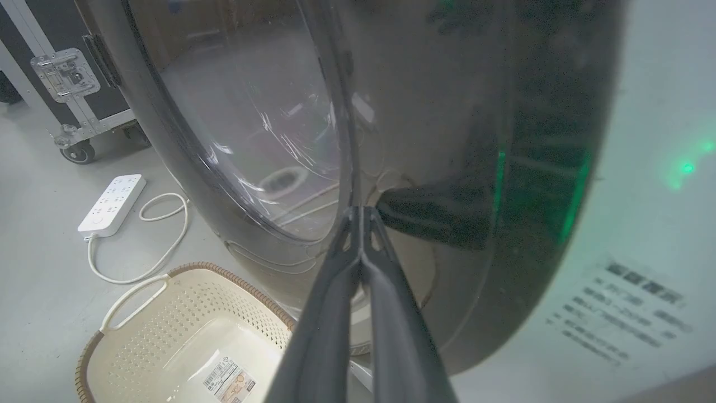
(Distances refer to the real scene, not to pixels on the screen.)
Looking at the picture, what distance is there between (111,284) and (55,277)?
0.166 m

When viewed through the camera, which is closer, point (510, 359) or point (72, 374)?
point (510, 359)

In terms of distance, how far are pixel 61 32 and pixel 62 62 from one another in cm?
8.0

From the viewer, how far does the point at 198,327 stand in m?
0.538

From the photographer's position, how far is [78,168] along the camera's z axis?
3.160 feet

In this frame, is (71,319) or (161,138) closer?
(161,138)

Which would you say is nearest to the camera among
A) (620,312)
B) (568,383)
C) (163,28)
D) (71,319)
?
(620,312)

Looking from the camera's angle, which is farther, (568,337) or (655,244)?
(568,337)

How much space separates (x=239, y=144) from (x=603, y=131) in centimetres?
36.6

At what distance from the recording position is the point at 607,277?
8.4 cm

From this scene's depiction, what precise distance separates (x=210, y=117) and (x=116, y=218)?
660 mm

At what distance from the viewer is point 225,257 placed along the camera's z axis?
2.183ft

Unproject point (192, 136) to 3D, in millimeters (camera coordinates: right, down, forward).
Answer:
(-207, -80, 342)

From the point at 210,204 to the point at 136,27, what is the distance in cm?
20.6

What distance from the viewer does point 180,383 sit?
47.3 cm

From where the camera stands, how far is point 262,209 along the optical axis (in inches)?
12.99

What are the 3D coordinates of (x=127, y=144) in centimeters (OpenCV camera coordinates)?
(-92.6, -22.7, 107.7)

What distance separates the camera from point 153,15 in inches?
10.63

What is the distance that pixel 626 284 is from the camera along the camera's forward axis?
8.1 centimetres

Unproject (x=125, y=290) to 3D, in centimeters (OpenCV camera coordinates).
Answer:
(-53.3, 20.8, 61.2)

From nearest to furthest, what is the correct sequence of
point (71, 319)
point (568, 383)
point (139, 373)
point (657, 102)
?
point (657, 102) → point (568, 383) → point (139, 373) → point (71, 319)

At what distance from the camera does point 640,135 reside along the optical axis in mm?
62

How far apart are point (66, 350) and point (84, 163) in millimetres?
761
